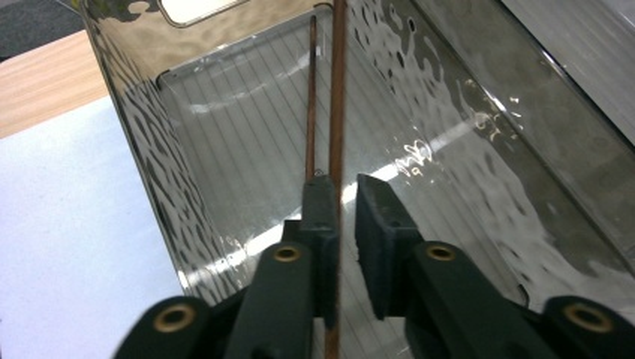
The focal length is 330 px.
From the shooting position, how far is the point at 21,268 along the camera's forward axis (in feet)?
0.66

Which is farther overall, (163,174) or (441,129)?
(441,129)

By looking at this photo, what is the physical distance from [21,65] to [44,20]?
122.1 centimetres

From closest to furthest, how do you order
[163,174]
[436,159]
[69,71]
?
[163,174], [436,159], [69,71]

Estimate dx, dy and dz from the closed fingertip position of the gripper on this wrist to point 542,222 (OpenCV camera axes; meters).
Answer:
(0.091, 0.012, 0.031)

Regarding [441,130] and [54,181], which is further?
[54,181]

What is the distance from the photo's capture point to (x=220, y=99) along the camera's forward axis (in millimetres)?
234

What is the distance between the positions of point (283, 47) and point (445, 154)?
0.14m

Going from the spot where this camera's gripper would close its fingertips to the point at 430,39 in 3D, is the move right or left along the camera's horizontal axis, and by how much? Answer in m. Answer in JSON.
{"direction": "right", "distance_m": 0.050}

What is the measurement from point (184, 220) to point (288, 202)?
0.07 metres

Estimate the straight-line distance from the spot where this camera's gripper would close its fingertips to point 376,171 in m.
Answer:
0.10

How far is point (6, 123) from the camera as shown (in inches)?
10.03

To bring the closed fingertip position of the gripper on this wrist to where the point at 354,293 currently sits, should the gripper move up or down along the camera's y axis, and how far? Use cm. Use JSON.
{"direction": "down", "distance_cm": 6.0}

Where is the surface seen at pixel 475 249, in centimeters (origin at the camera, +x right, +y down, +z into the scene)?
(9.5, 4.2, 19.5)

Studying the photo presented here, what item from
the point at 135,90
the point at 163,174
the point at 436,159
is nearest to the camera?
the point at 163,174

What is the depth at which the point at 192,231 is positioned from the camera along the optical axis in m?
0.16

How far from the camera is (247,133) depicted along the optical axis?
225mm

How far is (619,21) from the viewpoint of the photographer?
0.800 feet

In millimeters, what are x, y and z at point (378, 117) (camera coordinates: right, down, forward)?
(42, -43, 224)

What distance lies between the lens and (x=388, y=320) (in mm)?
185

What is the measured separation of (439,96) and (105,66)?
0.17 m

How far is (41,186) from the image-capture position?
8.63 inches

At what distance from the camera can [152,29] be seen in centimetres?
21.1

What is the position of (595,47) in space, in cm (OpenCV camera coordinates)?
(20.5, -9.8, 23.8)

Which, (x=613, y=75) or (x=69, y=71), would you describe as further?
(x=69, y=71)

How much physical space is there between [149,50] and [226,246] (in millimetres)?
145

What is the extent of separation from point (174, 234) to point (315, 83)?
0.15 meters
